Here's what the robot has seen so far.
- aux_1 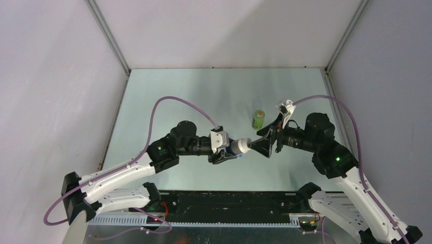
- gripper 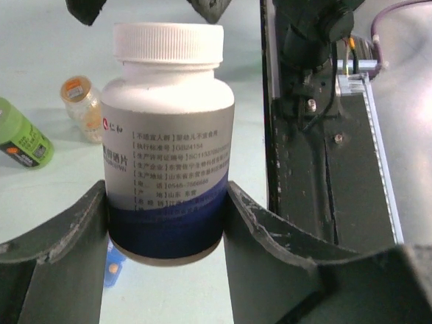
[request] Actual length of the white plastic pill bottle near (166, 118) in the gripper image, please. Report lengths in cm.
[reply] Around 8.4 cm
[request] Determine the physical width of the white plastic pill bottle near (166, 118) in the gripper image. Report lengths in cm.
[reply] Around 4.5 cm
